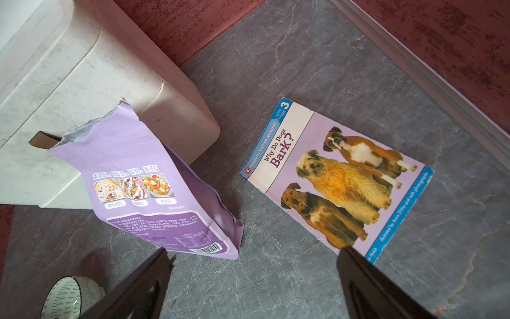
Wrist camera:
Q1. What is the depth gap between the gripper fingertips and the dog book, along the approach direction only? In millimetres, please. Tell me briefly.
A1. It's 160 mm.

Q2. In this wrist-cam shot, is the dog book right of the fingers? Write 1 for yes and 0 for no.
A2. 1

